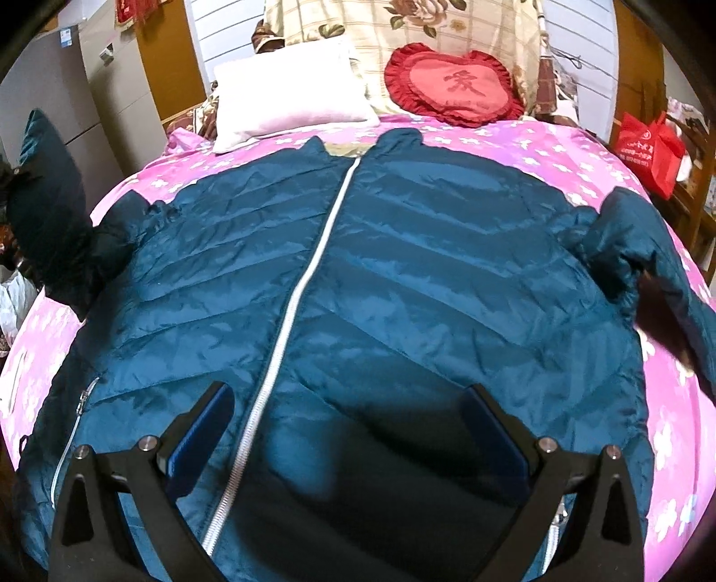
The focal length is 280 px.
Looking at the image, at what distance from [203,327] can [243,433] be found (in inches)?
3.25

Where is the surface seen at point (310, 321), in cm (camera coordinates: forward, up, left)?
(17.3, -1.0, 2.2)

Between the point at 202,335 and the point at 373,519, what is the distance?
0.15 metres

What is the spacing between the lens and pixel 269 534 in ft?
0.30

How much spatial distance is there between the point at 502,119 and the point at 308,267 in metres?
0.82

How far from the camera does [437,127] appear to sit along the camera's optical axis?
0.60 m

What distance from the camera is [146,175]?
527 mm

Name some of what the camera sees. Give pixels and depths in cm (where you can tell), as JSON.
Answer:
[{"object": "floral cushion", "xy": [402, 22]}, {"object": "red bag", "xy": [648, 148]}, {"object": "large teal quilted jacket", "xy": [402, 278], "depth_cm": 18.6}, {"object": "pink flowered bed", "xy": [559, 151]}, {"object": "red heart cushion", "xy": [456, 85], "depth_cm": 57.0}, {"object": "white pillow", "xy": [286, 103], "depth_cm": 52.9}]

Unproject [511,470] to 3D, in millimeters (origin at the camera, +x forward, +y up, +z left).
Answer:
(62, -51, -51)

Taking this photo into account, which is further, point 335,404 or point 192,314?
point 192,314

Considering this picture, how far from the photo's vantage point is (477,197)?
0.25 meters

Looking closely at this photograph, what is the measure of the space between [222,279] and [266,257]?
0.140ft

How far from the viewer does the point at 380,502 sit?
9.7cm

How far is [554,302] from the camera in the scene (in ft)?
0.50

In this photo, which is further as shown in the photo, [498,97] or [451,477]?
[498,97]

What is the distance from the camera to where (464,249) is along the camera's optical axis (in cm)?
20.2

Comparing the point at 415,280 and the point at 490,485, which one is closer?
the point at 490,485

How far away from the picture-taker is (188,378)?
15.2 centimetres
